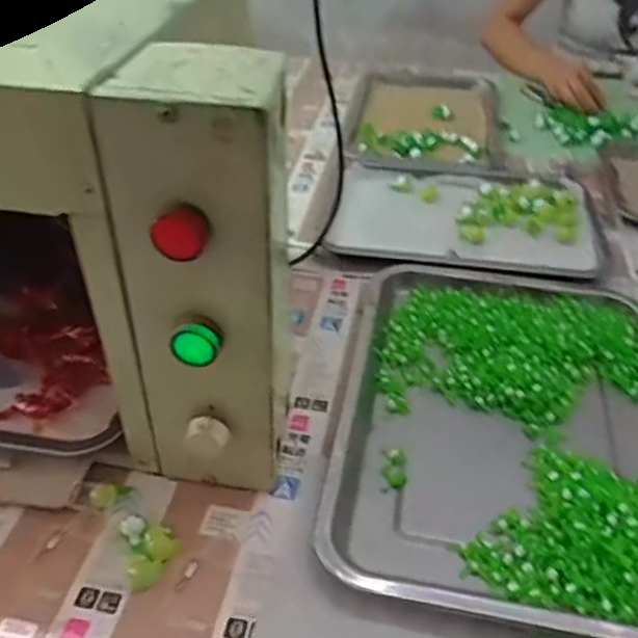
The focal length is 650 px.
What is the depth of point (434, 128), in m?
0.94
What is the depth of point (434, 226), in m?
0.73
